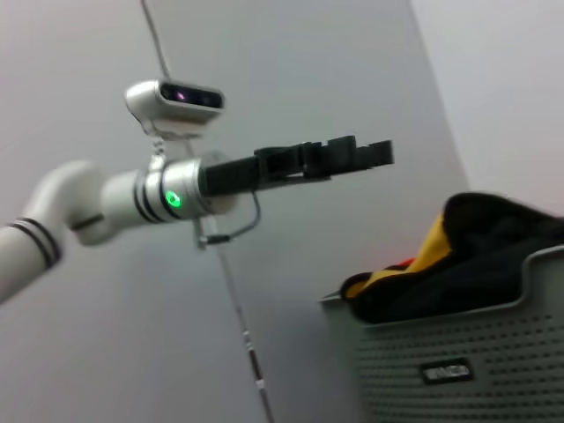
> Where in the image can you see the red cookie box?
No red cookie box visible.
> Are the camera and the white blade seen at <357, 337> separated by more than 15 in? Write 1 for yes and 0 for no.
Can't see any white blade.
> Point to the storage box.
<468, 353>
